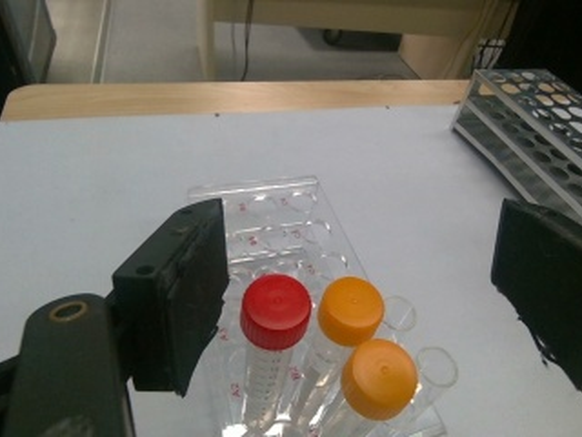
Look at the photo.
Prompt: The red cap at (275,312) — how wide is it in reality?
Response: about 2.0 centimeters

